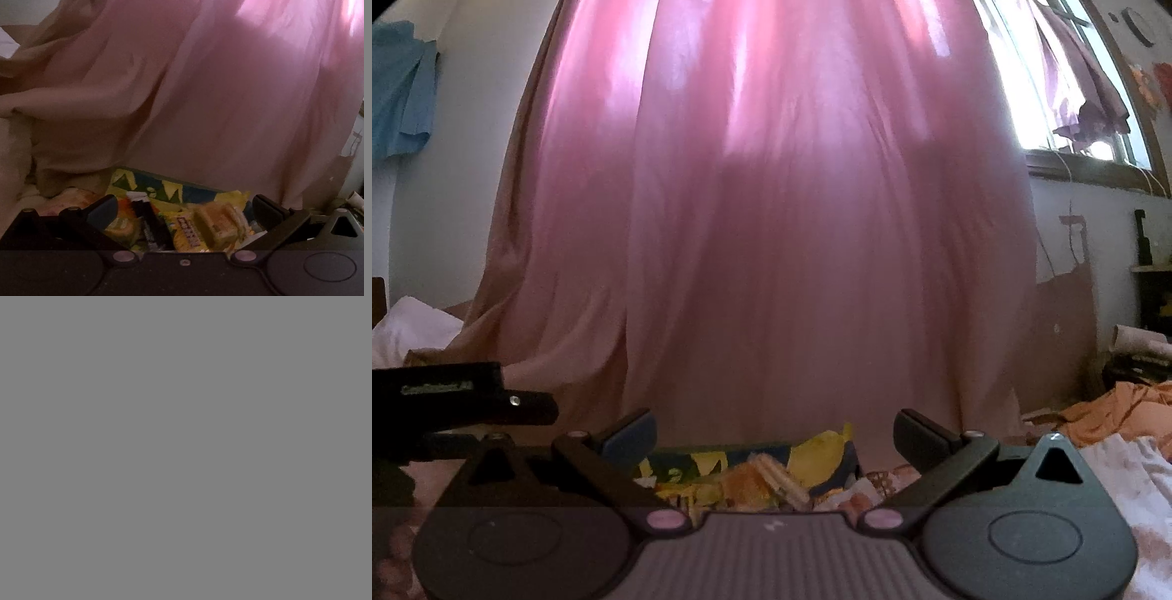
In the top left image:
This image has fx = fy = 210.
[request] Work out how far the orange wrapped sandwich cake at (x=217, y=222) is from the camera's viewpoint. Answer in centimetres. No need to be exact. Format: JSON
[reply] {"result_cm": 36}
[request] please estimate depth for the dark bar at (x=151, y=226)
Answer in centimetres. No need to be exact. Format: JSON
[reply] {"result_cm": 34}
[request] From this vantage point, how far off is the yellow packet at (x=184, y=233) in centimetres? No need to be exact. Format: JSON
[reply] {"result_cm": 31}
